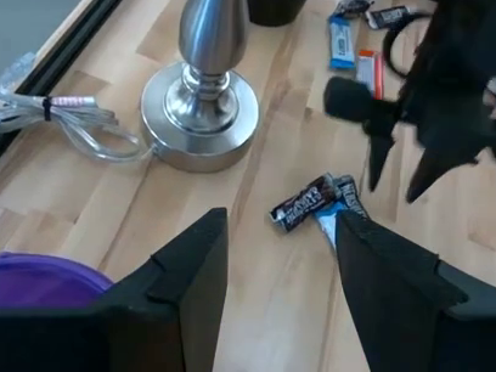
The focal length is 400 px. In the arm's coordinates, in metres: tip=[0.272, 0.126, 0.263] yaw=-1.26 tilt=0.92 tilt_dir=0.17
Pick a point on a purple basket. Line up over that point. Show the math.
Purple basket: at (7, 281)
Where the gripper would land: (205, 345)
Gap right in the image ≈ -0.133 m
Gap up in the image ≈ 0.023 m
Image right, in the arm's axes = (cos(yaw), sin(yaw)) = (cos(-1.26), sin(-1.26)) = (0.306, -0.952)
Image up, in the arm's axes = (-sin(yaw), cos(yaw)) = (0.952, 0.306)
Move = gap right × image right + gap up × image up = -0.133 × (0.306, -0.952) + 0.023 × (0.952, 0.306) = (-0.019, 0.134) m
Target = tip + move = (0.272, 0.126) + (-0.019, 0.134) = (0.253, 0.260) m
Distance to move = √((-0.019)² + 0.134²) = 0.135 m
Already lined up (within 0.02 m)? 0.135 ≥ 0.02, so no
